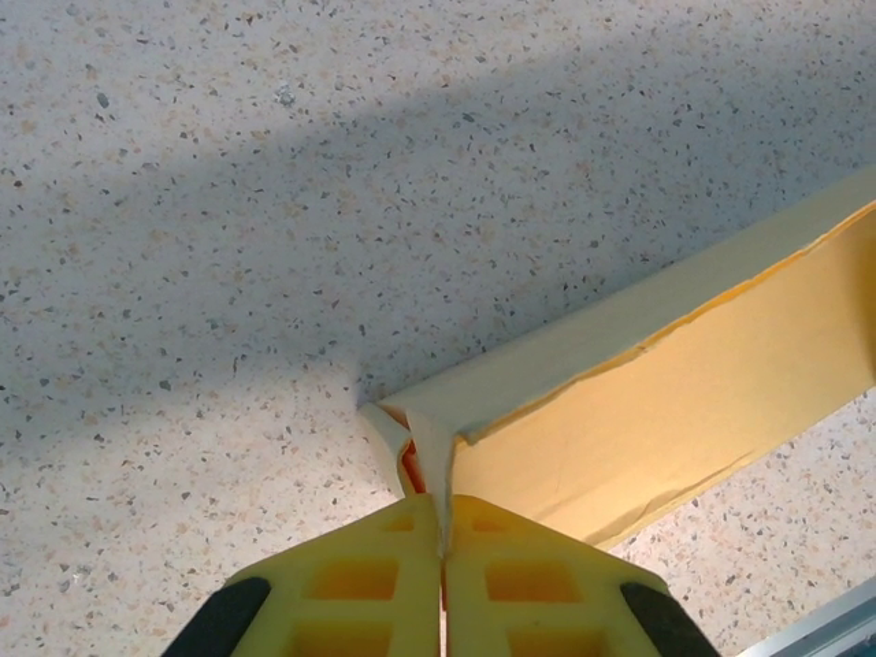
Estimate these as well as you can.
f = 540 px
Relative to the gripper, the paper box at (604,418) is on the right.
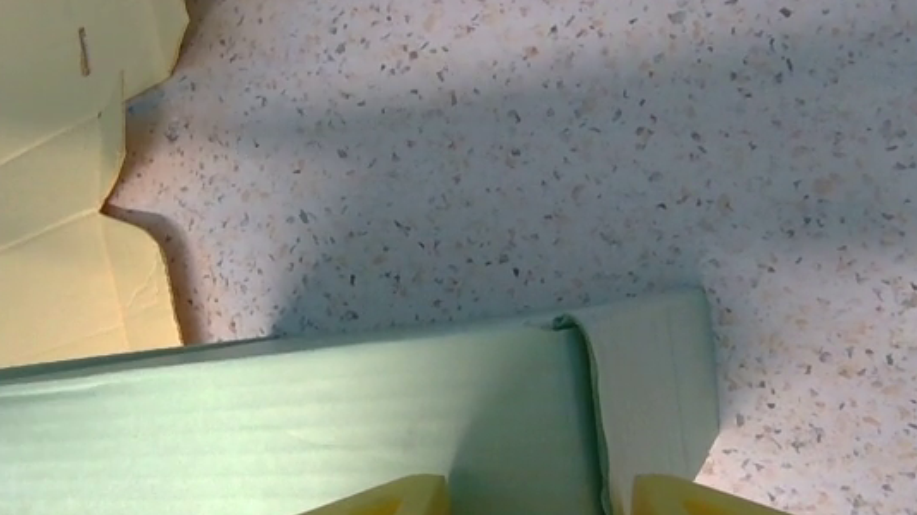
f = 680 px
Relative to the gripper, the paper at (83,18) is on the left.
